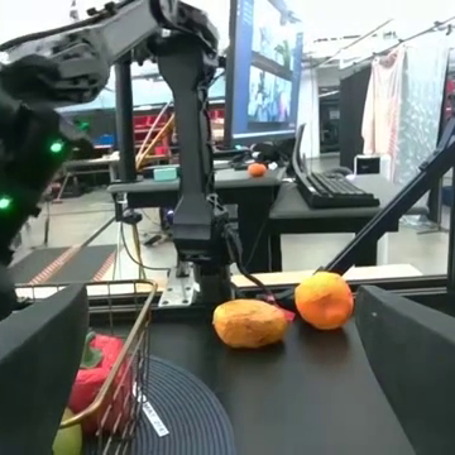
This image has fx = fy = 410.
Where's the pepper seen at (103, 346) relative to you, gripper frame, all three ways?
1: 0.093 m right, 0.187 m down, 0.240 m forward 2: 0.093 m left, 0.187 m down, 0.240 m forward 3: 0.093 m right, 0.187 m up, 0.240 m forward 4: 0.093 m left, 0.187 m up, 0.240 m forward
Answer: 2
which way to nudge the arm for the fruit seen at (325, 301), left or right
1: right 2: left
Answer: 1
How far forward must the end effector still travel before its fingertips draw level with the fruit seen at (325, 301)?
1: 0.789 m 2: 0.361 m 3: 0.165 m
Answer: 2
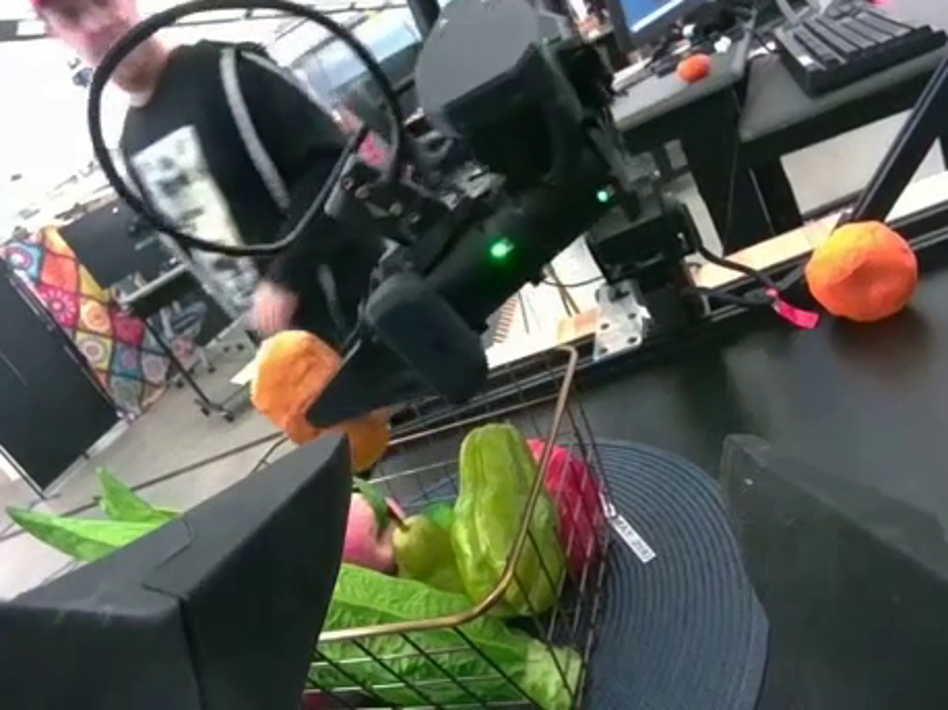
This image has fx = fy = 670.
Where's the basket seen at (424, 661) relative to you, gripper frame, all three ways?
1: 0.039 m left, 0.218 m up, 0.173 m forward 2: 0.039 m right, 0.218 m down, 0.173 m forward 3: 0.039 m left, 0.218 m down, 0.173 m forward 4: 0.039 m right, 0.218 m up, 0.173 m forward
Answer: 3
